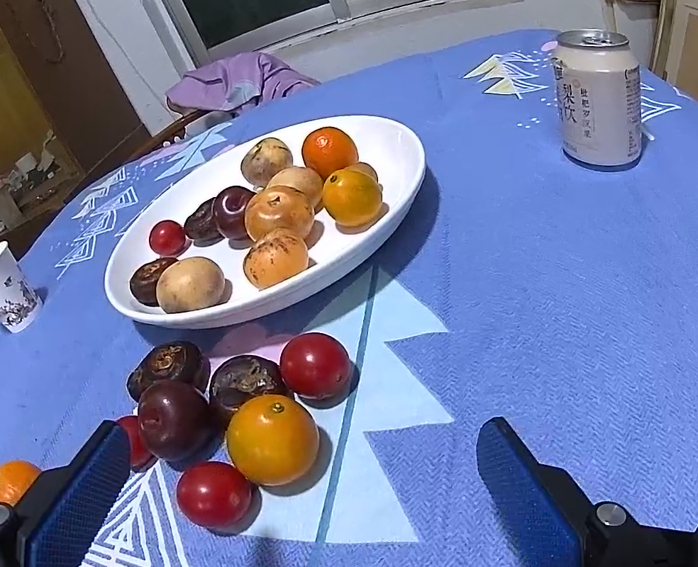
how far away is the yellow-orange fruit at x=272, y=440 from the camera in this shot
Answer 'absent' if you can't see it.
around 6in

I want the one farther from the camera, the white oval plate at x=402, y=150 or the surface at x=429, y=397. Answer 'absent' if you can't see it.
the white oval plate at x=402, y=150

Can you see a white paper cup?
yes

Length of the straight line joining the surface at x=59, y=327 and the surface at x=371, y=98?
around 16in

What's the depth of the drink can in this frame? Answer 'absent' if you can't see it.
around 9in

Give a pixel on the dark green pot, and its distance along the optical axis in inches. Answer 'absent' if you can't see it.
absent

